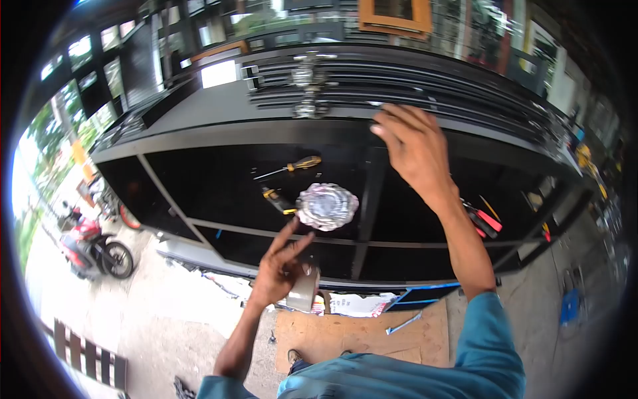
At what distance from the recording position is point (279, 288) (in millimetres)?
291

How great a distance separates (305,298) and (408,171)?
265mm

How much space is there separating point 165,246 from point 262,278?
112.2 cm

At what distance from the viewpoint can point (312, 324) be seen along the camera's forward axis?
3.971 feet

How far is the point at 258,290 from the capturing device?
287 mm

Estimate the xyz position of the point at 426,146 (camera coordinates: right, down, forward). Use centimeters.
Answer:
(11.7, -5.8, 21.0)

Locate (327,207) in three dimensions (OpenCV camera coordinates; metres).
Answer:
(0.006, 0.031, 0.562)

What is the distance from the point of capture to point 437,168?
8.64 inches

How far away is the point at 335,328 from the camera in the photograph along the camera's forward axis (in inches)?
46.94

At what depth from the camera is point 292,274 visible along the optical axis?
32.7 centimetres

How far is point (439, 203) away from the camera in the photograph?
0.763ft

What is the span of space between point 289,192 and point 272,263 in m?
0.335

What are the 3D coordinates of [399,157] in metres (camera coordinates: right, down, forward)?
(0.092, -0.048, 0.240)

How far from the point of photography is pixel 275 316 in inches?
48.98

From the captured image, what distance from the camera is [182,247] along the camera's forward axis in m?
0.855
